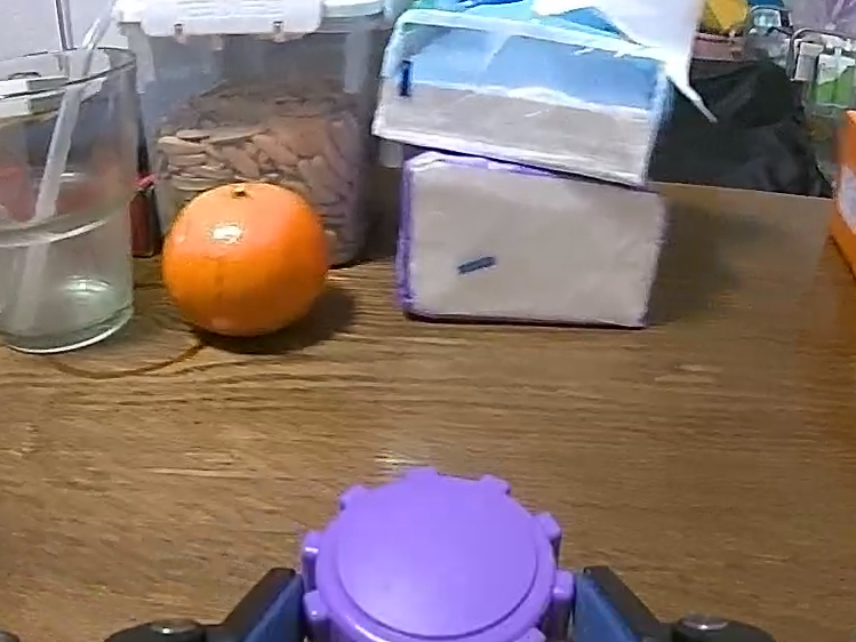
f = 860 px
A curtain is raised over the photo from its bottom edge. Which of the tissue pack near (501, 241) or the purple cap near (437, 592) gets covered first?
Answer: The purple cap.
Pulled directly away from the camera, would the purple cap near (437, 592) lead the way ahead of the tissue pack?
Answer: No.
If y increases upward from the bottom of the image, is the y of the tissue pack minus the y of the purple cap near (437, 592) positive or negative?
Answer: Positive.
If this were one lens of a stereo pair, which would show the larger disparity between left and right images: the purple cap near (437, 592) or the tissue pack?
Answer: The purple cap.
